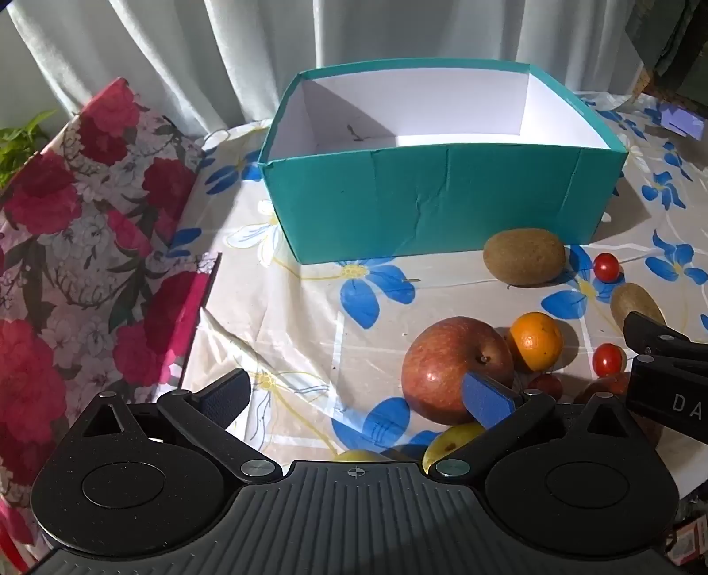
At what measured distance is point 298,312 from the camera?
26.3 centimetres

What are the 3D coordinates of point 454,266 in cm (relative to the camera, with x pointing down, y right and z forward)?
(-2.2, 8.5, 27.0)

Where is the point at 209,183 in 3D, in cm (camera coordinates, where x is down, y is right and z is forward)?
(-14.7, -19.5, 40.0)

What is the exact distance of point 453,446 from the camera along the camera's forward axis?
6.08 inches

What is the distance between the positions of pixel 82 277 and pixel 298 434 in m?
0.243

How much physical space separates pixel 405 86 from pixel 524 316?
295mm

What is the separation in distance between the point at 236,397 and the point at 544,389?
0.183 meters

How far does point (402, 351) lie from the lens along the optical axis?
0.770ft

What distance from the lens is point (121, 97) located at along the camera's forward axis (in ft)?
0.954

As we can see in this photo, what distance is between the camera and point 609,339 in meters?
0.209

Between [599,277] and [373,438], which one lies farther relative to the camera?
[599,277]

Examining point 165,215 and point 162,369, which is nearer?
point 162,369

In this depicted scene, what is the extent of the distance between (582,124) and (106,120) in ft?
1.701

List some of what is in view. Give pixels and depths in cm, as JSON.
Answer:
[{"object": "red apple", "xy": [447, 367], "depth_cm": 16.5}]

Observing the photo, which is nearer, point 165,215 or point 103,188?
point 103,188

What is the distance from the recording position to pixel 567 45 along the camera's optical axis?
0.363 metres

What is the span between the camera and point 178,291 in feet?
0.969

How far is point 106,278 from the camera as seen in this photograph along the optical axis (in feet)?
0.851
